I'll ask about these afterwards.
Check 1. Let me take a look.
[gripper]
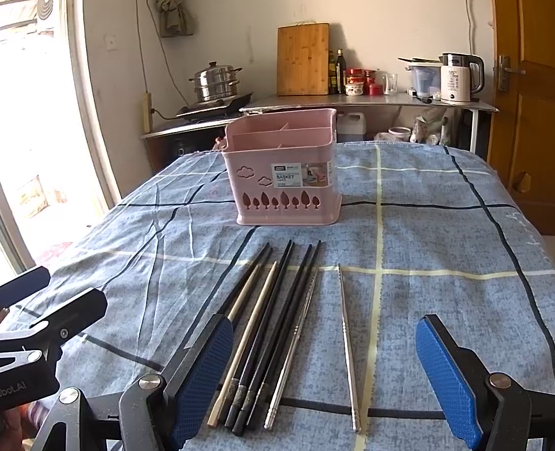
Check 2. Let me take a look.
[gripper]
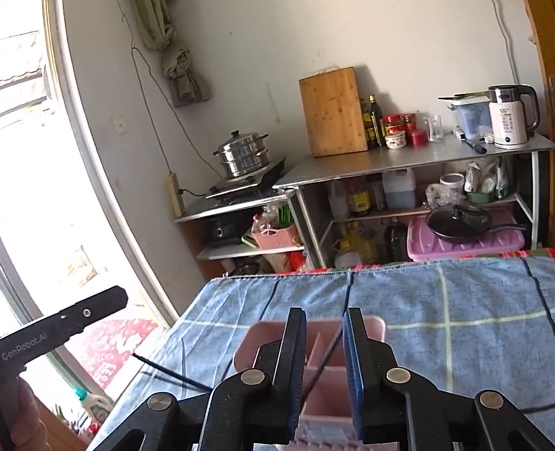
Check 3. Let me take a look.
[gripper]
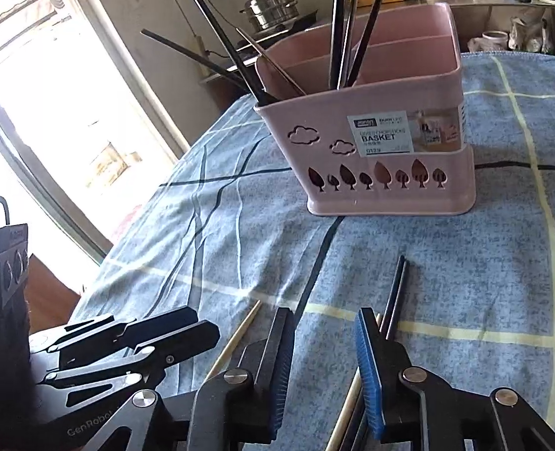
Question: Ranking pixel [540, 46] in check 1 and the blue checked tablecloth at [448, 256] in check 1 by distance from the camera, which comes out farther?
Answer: pixel [540, 46] in check 1

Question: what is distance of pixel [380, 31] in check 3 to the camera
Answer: about 0.202 metres

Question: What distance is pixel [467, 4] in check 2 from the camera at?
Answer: about 0.964 metres

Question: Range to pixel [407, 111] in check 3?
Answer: about 0.162 metres

